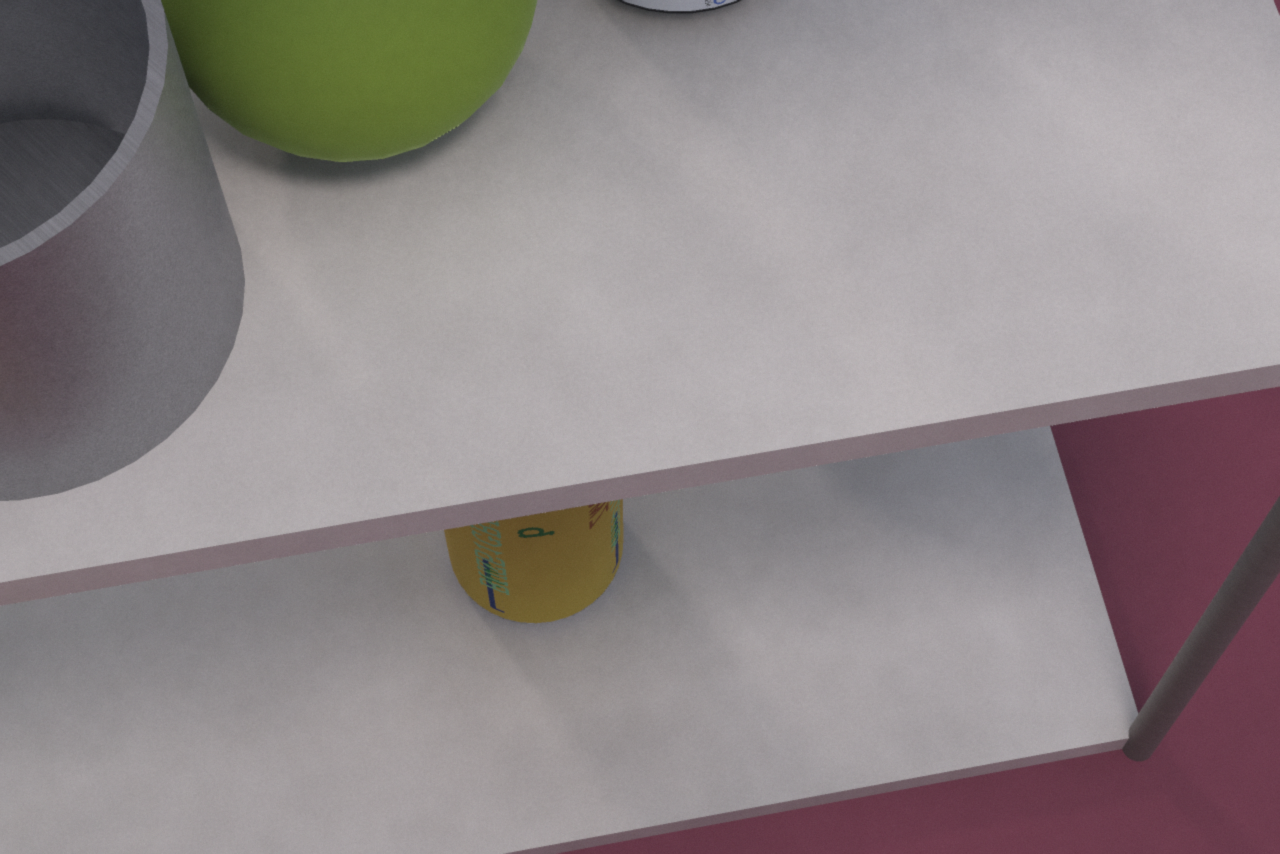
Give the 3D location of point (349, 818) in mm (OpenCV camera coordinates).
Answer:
(-84, 113, 612)

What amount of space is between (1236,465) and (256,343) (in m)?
0.374

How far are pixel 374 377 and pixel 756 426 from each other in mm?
73

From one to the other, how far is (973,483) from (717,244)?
26.2cm

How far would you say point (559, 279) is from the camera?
0.415 metres

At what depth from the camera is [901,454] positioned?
66.4 centimetres

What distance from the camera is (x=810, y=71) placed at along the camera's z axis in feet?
1.434

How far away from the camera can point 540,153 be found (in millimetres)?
428

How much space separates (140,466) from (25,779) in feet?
0.835

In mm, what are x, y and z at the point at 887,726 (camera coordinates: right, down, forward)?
(73, 88, 624)

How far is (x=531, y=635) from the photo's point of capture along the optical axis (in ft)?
2.089

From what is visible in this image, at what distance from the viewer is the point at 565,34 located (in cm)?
44.1

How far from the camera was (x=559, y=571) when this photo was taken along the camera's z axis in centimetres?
60.1

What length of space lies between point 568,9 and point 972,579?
0.878ft

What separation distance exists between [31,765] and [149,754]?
3.4 cm

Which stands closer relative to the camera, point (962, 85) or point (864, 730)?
point (962, 85)

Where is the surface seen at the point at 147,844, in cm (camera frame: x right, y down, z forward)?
(-14.1, 12.0, 60.8)

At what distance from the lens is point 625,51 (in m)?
0.439

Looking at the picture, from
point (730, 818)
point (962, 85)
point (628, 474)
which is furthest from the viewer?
point (730, 818)

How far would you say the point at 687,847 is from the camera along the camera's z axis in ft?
2.029

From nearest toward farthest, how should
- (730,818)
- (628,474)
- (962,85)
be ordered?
(628,474)
(962,85)
(730,818)

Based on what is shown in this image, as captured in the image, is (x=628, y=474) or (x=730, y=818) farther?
(x=730, y=818)
